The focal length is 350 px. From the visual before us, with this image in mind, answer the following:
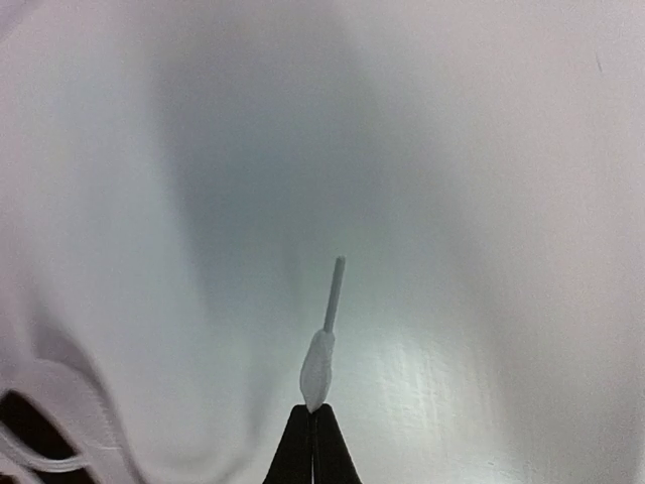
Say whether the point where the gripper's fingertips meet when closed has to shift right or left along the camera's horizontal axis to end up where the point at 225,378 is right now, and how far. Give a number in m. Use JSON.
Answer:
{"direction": "left", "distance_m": 0.048}

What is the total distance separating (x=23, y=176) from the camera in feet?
0.583

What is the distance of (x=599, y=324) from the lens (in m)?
0.146

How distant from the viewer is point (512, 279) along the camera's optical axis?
5.93 inches

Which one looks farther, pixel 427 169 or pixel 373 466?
pixel 373 466

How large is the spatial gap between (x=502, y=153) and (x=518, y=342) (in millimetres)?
95

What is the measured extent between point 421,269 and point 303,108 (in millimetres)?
93

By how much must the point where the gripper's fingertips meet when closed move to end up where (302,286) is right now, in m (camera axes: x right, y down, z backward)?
(-0.005, -0.031, -0.069)

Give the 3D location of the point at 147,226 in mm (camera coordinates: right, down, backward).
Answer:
(-89, -9, -169)

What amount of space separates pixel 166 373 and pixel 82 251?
3.50 inches

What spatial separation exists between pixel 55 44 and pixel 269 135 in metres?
0.179

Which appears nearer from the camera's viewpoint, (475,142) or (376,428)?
(475,142)

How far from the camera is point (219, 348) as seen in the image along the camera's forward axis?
172mm

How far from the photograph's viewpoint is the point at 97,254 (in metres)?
0.175

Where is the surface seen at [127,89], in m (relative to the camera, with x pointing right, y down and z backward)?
(-0.105, -0.086, -0.162)

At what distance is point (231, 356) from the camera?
17.2cm

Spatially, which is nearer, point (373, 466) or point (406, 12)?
point (406, 12)

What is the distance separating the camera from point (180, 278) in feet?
0.558

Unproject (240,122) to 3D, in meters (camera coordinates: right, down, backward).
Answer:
(-0.036, -0.058, -0.157)

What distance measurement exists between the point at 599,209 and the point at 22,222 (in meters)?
0.356

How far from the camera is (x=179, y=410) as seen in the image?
18.1 cm

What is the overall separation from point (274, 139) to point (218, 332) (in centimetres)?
10.1

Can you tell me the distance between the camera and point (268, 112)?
0.508ft

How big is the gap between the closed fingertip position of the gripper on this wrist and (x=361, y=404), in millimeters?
84

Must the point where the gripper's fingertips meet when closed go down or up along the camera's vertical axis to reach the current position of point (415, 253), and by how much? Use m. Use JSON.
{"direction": "up", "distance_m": 0.047}
